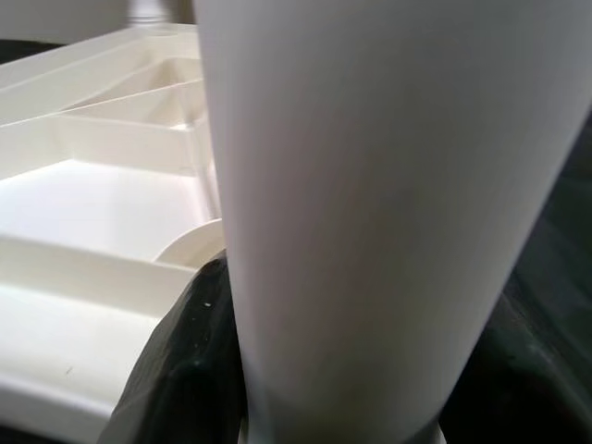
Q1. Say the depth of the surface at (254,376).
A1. 6.0 centimeters.

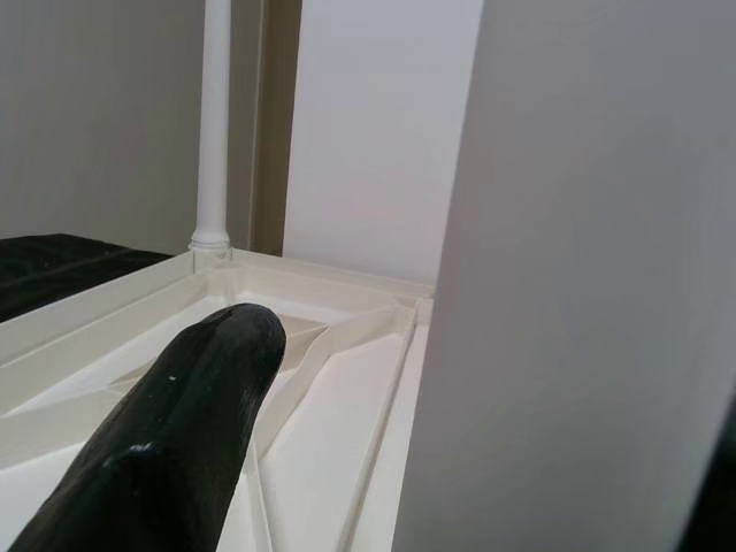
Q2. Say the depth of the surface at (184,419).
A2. 6.2 centimeters.

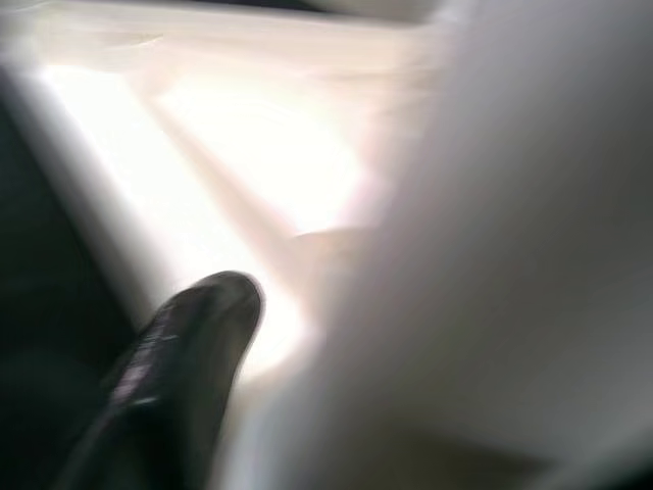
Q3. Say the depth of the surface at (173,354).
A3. 6.4 centimeters.

